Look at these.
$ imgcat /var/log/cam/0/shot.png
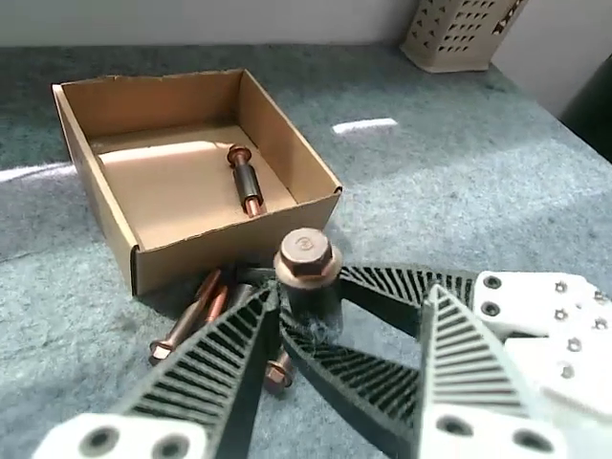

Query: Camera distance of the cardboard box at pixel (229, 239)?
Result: 27 cm
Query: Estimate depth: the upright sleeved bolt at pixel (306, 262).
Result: 12 cm
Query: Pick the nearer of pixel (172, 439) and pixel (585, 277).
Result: pixel (172, 439)
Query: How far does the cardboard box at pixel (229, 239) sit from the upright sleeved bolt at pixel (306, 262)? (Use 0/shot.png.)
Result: 16 cm
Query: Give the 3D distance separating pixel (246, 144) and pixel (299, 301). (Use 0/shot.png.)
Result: 28 cm
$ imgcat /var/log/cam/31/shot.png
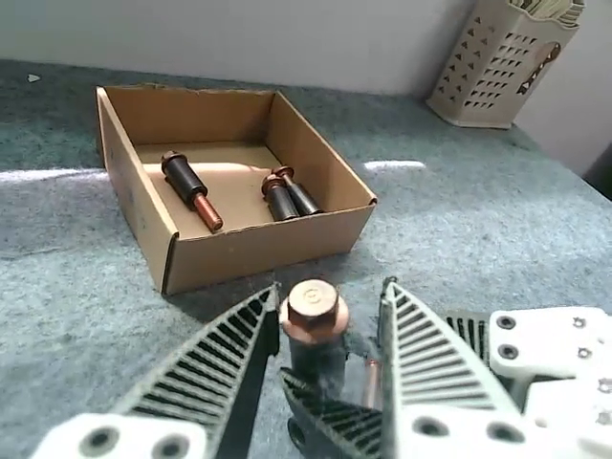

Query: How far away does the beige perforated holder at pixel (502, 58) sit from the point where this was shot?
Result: 56 cm
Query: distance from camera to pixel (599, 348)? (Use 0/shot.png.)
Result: 11 cm
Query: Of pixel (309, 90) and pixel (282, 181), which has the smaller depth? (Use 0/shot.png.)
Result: pixel (282, 181)
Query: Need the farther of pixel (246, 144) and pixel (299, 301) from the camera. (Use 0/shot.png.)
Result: pixel (246, 144)
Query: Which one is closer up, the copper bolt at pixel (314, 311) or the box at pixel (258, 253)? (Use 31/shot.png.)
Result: the copper bolt
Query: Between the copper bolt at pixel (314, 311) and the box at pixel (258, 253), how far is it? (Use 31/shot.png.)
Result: 16 cm
